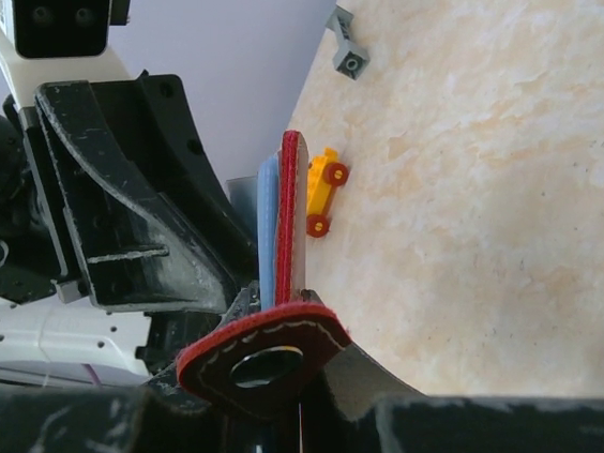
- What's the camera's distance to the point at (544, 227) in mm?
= 298
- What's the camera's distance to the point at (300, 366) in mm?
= 74
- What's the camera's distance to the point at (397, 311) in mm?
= 397
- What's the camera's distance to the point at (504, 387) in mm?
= 288
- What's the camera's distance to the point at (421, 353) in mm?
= 357
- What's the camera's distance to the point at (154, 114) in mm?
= 211
